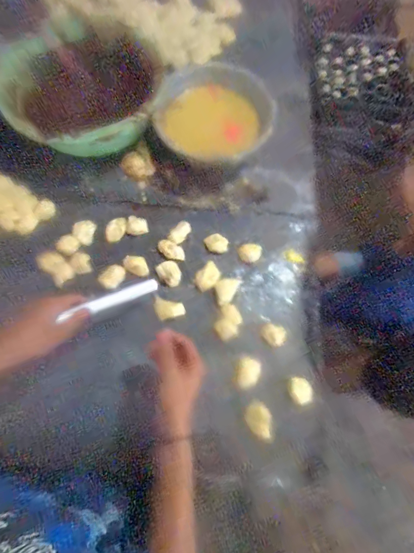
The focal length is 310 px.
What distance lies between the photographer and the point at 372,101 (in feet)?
4.770

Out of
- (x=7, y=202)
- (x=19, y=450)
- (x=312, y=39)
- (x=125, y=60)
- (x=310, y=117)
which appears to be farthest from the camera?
(x=310, y=117)

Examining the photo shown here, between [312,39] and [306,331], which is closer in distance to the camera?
[306,331]

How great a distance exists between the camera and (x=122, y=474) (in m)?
0.413

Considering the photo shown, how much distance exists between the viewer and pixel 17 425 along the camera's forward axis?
407 millimetres

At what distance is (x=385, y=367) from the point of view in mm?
615

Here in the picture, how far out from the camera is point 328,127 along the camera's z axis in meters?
1.513

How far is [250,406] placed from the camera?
58.0cm

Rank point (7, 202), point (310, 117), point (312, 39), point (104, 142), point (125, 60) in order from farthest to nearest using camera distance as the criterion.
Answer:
point (310, 117)
point (312, 39)
point (7, 202)
point (104, 142)
point (125, 60)

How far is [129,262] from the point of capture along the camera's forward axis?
0.653m

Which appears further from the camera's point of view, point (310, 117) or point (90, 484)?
point (310, 117)

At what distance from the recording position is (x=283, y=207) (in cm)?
71.4

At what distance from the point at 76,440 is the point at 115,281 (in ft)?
1.021

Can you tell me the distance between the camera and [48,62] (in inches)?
20.67

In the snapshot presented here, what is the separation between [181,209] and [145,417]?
43.8cm

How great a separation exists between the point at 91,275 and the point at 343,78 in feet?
4.951

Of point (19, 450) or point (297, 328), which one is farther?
point (297, 328)

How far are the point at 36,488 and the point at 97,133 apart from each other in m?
0.571

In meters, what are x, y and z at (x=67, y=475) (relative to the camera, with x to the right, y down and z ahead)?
(-0.179, 0.256, 0.401)

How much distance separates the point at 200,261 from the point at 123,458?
1.229ft

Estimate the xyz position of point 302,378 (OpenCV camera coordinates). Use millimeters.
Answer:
(182, 195, 593)

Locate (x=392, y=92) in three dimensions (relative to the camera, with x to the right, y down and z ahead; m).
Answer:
(0.864, -0.859, 1.453)

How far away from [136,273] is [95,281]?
84 mm
